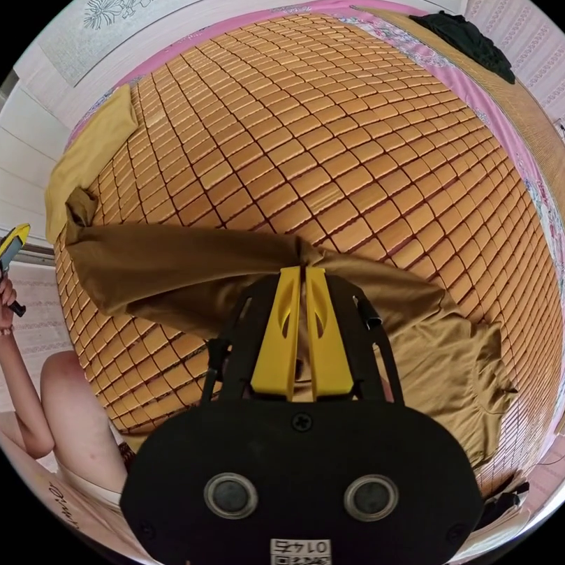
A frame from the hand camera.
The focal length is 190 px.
distance camera to pixel 135,237 (centimetres): 22
range pixel 165,339 to pixel 135,202 (centimetres): 20
pixel 165,339 distance from viewpoint (centimetres): 22
distance from camera to pixel 219,179 (centimetres): 22
